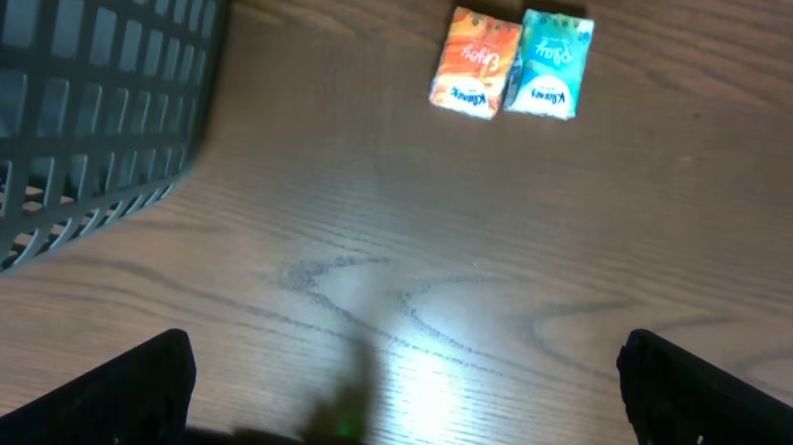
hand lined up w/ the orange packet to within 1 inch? no
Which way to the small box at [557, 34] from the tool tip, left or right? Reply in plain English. The small box at [557, 34] lies to the gripper's right.
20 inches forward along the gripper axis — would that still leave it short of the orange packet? no
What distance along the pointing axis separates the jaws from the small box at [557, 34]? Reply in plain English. Looking down the gripper's axis, the fingertips are behind the small box at [557, 34] by 10.8 inches.
